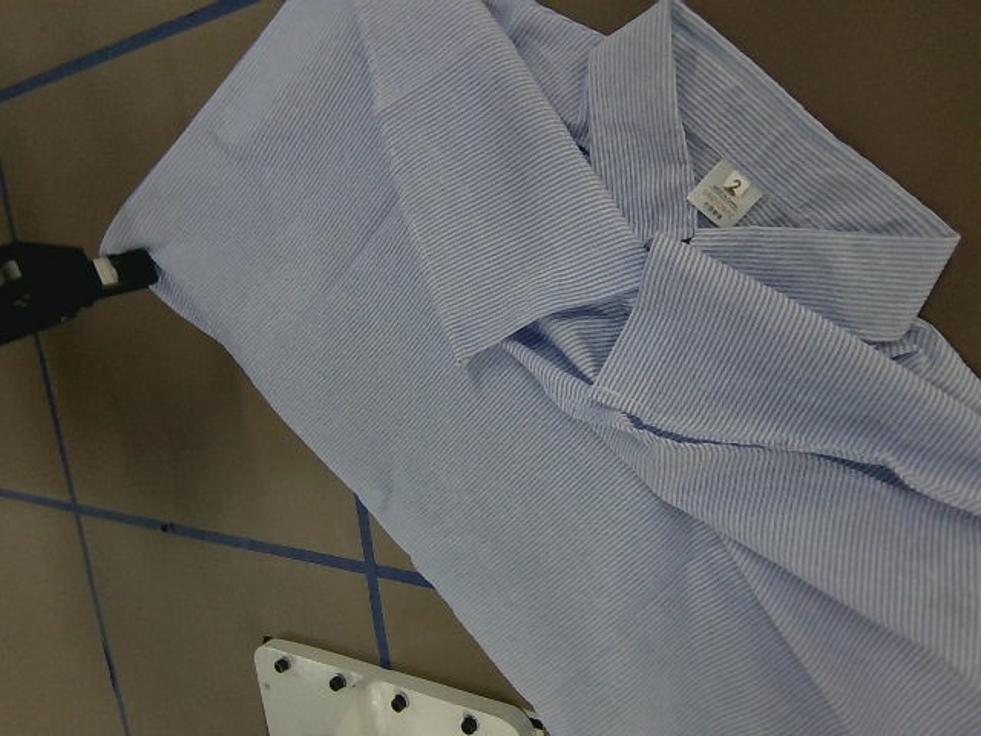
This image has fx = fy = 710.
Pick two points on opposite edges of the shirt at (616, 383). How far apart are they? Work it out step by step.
True size ≈ 34.0 cm
Opposite edges: (418, 566), (861, 157)
Apparent size = √((861 − 418)² + (566 − 157)²) = 603 px
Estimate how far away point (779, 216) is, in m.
0.319
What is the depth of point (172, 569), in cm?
64.3
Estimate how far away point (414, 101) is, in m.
0.369
